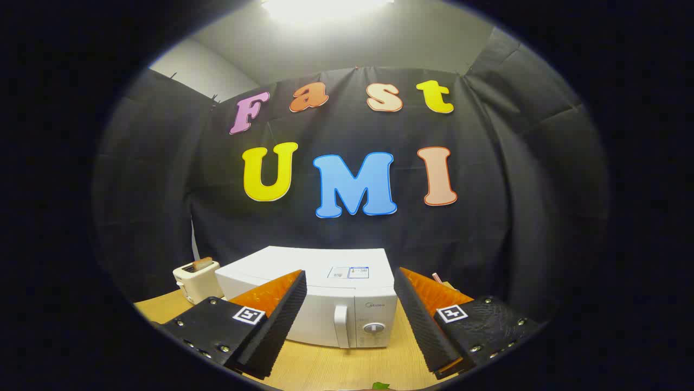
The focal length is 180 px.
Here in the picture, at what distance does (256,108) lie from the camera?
2.488 ft

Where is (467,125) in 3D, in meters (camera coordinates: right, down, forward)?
(0.538, -0.408, 0.623)

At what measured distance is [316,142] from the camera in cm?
70.3

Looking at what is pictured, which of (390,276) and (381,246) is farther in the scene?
(381,246)

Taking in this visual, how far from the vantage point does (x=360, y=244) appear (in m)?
0.666

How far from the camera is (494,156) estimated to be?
0.580m

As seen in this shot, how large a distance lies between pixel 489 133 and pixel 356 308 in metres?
0.915

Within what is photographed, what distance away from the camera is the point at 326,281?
0.964ft

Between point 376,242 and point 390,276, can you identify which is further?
point 376,242

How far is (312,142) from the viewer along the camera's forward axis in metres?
0.706

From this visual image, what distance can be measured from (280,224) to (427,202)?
609 mm

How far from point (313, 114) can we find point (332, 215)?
532 mm

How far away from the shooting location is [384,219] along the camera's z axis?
66.1cm

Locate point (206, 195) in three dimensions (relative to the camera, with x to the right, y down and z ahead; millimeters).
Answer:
(-812, -45, 747)

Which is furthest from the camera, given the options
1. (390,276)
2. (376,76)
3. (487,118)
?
(376,76)

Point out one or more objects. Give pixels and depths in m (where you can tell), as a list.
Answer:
- label [344, 272]: 0.336 m
- table [336, 370]
- microwave [325, 296]: 0.249 m
- vertical door handle [341, 326]: 0.224 m
- white toaster [195, 278]
- small green leafy scrap [379, 385]

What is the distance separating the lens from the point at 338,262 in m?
0.396

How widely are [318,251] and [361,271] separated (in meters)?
0.195
